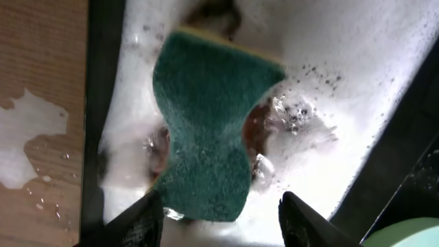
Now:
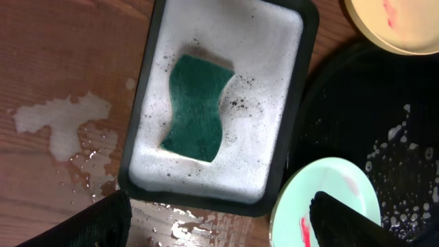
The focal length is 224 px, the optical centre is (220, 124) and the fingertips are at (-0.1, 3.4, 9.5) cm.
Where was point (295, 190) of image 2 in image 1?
out of view
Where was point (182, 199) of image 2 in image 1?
out of view
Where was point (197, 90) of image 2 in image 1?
[205, 114]
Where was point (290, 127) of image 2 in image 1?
[393, 168]
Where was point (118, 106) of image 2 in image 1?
[79, 116]
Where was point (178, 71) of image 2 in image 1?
[165, 71]
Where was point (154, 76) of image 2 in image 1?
[128, 73]
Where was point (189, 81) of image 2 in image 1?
[189, 94]
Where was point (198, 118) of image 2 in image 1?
[208, 162]
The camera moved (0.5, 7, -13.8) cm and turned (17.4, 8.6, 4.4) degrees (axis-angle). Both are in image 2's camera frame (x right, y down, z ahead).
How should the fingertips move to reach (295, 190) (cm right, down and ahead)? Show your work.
In image 1: out of view, so can't triangulate
Estimated depth ≈ 29.9 cm
Right of the camera = (x − centre x) × depth ÷ focal length = (295 − 220) × 29.9 ÷ 224 = 10.0 cm
Down from the camera = (y − centre y) × depth ÷ focal length = (190 − 124) × 29.9 ÷ 224 = 8.8 cm
Offset = (right, down, depth) − fingertips = (10.0, 8.8, 29.9) − (-0.1, 3.4, 9.5) = (10.1, 5.4, 20.4) cm
Would the fingertips close on that exact spot? no
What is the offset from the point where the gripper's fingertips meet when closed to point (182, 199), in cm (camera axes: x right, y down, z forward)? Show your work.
In image 1: out of view, so can't triangulate
Estimated depth ≈ 27.4 cm
Right of the camera = (x − centre x) × depth ÷ focal length = (182 − 220) × 27.4 ÷ 224 = -4.6 cm
Down from the camera = (y − centre y) × depth ÷ focal length = (199 − 124) × 27.4 ÷ 224 = 9.2 cm
Offset = (right, down, depth) − fingertips = (-4.6, 9.2, 27.4) − (-0.1, 3.4, 9.5) = (-4.5, 5.8, 17.9) cm
Would the fingertips close on that exact spot? no
